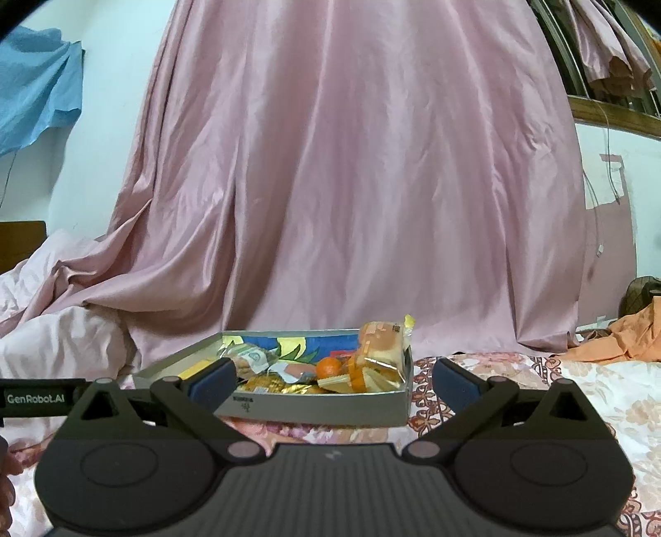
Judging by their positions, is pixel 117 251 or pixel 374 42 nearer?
pixel 374 42

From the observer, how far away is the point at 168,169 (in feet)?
1.851

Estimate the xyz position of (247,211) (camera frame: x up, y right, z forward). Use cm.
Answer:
(14.1, -16.2, 54.1)

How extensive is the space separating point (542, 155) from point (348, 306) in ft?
1.670

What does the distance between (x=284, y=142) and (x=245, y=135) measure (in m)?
0.097

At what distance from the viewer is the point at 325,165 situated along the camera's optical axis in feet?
2.031

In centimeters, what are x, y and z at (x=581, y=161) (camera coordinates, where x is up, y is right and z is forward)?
(25.6, 50.3, 43.2)

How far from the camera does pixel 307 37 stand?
0.550m

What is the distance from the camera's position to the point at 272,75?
20.38 inches

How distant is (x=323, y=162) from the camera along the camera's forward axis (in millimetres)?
622

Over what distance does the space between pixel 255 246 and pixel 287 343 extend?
0.659ft

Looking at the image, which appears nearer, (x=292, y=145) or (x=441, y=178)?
(x=441, y=178)

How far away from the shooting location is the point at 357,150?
55.7 centimetres

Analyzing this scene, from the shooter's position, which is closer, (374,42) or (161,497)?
(161,497)

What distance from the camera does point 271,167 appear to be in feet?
1.871

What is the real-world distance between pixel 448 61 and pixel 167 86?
64.8 cm

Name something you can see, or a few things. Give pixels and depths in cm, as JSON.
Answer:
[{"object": "shallow grey snack-filled tray", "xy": [330, 407], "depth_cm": 27.3}]

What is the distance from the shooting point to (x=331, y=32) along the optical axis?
56.8cm
